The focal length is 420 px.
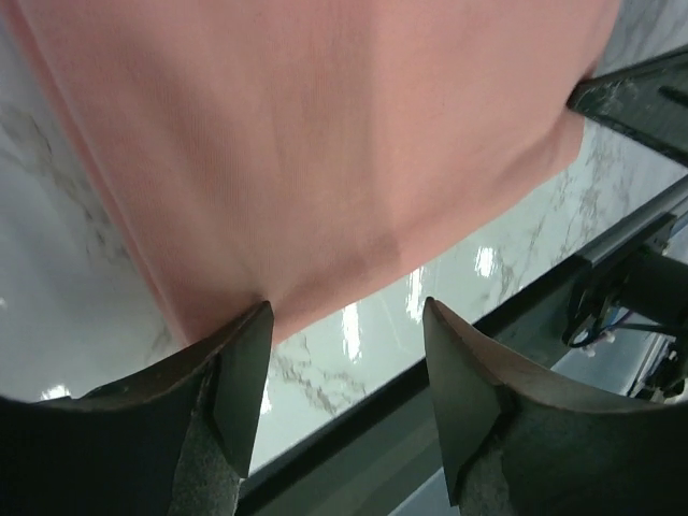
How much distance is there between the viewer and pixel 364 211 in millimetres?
165

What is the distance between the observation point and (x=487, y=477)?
8.3cm

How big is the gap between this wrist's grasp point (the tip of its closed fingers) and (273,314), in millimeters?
27

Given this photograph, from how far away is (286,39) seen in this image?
11.6 cm

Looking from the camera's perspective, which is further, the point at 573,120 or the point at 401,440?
the point at 401,440

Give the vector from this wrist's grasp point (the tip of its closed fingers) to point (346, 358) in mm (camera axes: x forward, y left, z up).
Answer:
(57, 0, -30)

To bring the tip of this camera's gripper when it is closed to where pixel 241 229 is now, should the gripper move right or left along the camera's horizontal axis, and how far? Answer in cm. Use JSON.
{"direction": "left", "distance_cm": 3.2}

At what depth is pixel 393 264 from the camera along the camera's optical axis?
0.190 meters

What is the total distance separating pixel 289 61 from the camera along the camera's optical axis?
0.392ft

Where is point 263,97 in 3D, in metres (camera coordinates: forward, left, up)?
(0.119, 0.024, 0.046)

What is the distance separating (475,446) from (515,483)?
2.1cm

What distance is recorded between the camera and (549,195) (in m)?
0.269

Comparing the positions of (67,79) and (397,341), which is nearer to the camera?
(67,79)

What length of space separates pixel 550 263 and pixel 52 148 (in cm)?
31.4

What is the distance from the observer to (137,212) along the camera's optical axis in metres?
0.112

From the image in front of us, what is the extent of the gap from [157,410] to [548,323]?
0.362 m

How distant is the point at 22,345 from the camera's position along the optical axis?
0.113 meters

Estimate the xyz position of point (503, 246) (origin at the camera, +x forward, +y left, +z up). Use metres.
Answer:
(0.259, -0.095, 0.008)

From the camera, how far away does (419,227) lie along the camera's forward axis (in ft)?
0.624

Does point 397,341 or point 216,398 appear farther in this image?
point 397,341

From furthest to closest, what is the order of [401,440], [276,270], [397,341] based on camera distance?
[401,440]
[397,341]
[276,270]

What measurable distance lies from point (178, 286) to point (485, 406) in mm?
94

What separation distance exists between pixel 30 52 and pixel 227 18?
0.144 feet

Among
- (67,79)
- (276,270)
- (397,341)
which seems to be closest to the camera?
(67,79)

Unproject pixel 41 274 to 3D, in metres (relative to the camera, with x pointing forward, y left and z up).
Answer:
(0.108, 0.080, -0.004)

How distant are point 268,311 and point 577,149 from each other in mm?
221

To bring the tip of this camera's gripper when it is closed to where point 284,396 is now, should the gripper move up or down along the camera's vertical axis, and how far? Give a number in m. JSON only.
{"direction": "down", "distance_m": 0.043}
